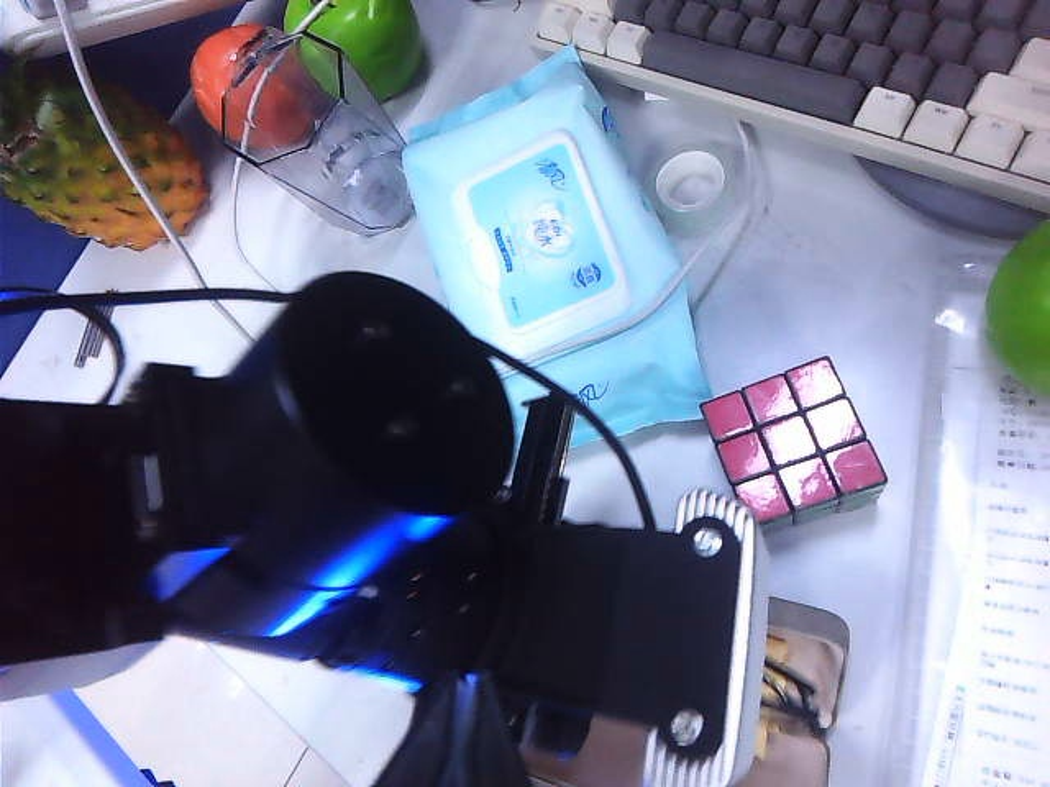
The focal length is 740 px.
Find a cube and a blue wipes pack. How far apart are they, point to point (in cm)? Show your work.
Cube: pixel (791, 440), depth ~ 31.0 cm
Blue wipes pack: pixel (550, 230), depth ~ 39.2 cm
Difference in the image plane ~ 14.4 cm
Depth difference = 39.2 - 31.0 = 8.2 cm
Total distance = sqrt(difference in the image plane**2 + depth difference**2) = sqrt(14.4**2 + 8.2**2) = 16.6 cm
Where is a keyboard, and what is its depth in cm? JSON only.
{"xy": [853, 74], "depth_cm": 36.1}
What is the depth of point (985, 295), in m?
0.35
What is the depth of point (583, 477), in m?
0.40
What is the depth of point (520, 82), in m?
0.43
